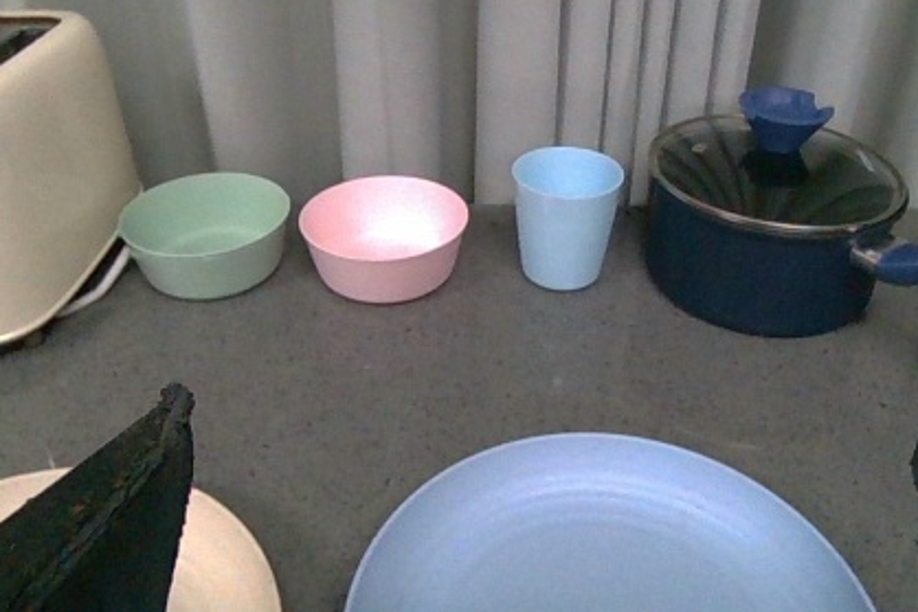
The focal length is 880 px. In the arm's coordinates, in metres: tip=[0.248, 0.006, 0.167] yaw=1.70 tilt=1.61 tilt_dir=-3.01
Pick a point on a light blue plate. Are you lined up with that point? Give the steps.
Light blue plate: at (618, 604)
Where the gripper would land if lowered vertically: below the image
Offset right in the image ≈ 0.049 m
Offset up in the image ≈ 0.191 m
Image right, in the arm's axes = (cos(yaw), sin(yaw)) = (cos(1.70), sin(1.70)) = (-0.129, 0.992)
Image up, in the arm's axes = (-sin(yaw), cos(yaw)) = (-0.992, -0.129)
Move = offset right × image right + offset up × image up = 0.049 × (-0.129, 0.992) + 0.191 × (-0.992, -0.129) = (-0.196, 0.024) m
New position = tip + move = (0.248, 0.006) + (-0.196, 0.024) = (0.052, 0.030) m
Distance to move = √((-0.196)² + 0.024²) = 0.197 m
Lined up (within 0.02 m)? 0.197 ≥ 0.02, so no
